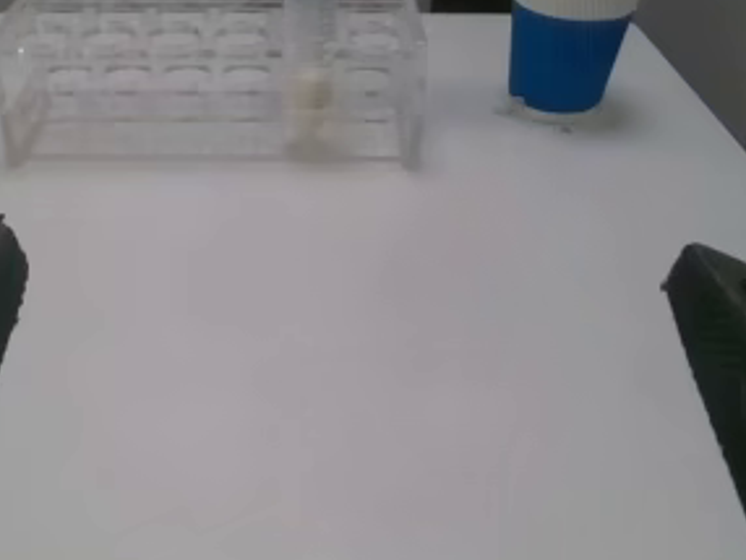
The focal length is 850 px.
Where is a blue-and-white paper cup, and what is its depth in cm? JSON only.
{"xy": [575, 9], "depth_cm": 47.9}
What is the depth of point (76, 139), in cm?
49.0
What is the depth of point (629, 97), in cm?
55.1
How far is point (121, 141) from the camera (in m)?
0.490
